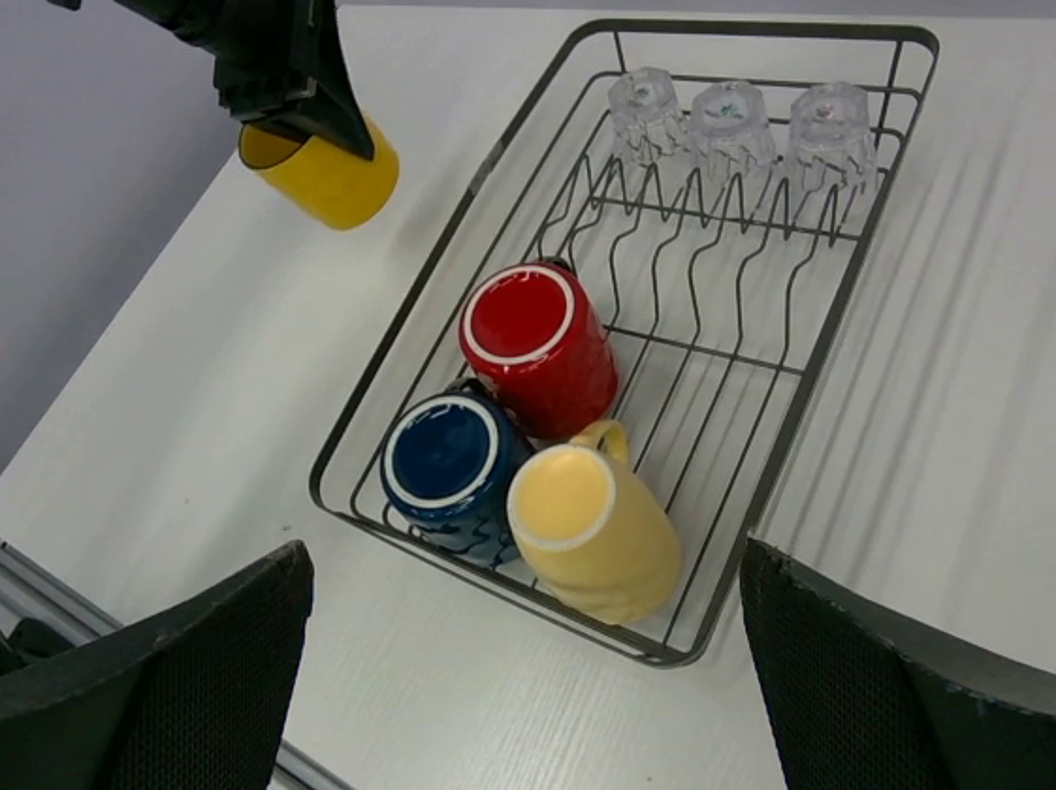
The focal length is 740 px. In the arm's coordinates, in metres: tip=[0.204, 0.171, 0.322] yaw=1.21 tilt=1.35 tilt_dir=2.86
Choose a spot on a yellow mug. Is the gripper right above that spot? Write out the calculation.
Yellow mug: pixel (595, 535)
Going straight down, the gripper lands at: (710, 729)
Error right in the picture ≈ -0.030 m
Error up in the picture ≈ 0.075 m
Picture right, in the arm's axes = (cos(yaw), sin(yaw)) = (cos(1.21), sin(1.21)) = (0.353, 0.936)
Picture up, in the arm's axes = (-sin(yaw), cos(yaw)) = (-0.936, 0.353)
Move = error right × picture right + error up × picture up = -0.030 × (0.353, 0.936) + 0.075 × (-0.936, 0.353) = (-0.081, -0.002) m
Goal = tip + move = (0.204, 0.171) + (-0.081, -0.002) = (0.123, 0.169) m
Distance to move = √((-0.081)² + (-0.002)²) = 0.081 m
Lined up (within 0.02 m)? 0.081 ≥ 0.02, so no
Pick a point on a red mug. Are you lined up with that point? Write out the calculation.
Red mug: pixel (531, 337)
Going straight down, the gripper lands at: (710, 729)
Error right in the picture ≈ -0.065 m
Error up in the picture ≈ 0.207 m
Picture right, in the arm's axes = (cos(yaw), sin(yaw)) = (cos(1.21), sin(1.21)) = (0.353, 0.936)
Picture up, in the arm's axes = (-sin(yaw), cos(yaw)) = (-0.936, 0.353)
Move = error right × picture right + error up × picture up = -0.065 × (0.353, 0.936) + 0.207 × (-0.936, 0.353) = (-0.217, 0.012) m
Goal = tip + move = (0.204, 0.171) + (-0.217, 0.012) = (-0.013, 0.183) m
Distance to move = √((-0.217)² + 0.012²) = 0.217 m
Lined up (within 0.02 m)? 0.217 ≥ 0.02, so no
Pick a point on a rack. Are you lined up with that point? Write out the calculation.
Rack: pixel (720, 286)
Going straight down, the gripper lands at: (710, 729)
Error right in the picture ≈ 0.042 m
Error up in the picture ≈ 0.298 m
Picture right, in the arm's axes = (cos(yaw), sin(yaw)) = (cos(1.21), sin(1.21)) = (0.353, 0.936)
Picture up, in the arm's axes = (-sin(yaw), cos(yaw)) = (-0.936, 0.353)
Move = error right × picture right + error up × picture up = 0.042 × (0.353, 0.936) + 0.298 × (-0.936, 0.353) = (-0.264, 0.145) m
Goal = tip + move = (0.204, 0.171) + (-0.264, 0.145) = (-0.060, 0.316) m
Distance to move = √((-0.264)² + 0.145²) = 0.301 m
Lined up (within 0.02 m)? 0.301 ≥ 0.02, so no
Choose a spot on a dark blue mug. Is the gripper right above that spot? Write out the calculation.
Dark blue mug: pixel (452, 456)
Going straight down, the gripper lands at: (710, 729)
Error right in the picture ≈ -0.114 m
Error up in the picture ≈ 0.140 m
Picture right, in the arm's axes = (cos(yaw), sin(yaw)) = (cos(1.21), sin(1.21)) = (0.353, 0.936)
Picture up, in the arm's axes = (-sin(yaw), cos(yaw)) = (-0.936, 0.353)
Move = error right × picture right + error up × picture up = -0.114 × (0.353, 0.936) + 0.140 × (-0.936, 0.353) = (-0.171, -0.057) m
Goal = tip + move = (0.204, 0.171) + (-0.171, -0.057) = (0.033, 0.114) m
Distance to move = √((-0.171)² + (-0.057)²) = 0.180 m
Lined up (within 0.02 m)? 0.180 ≥ 0.02, so no
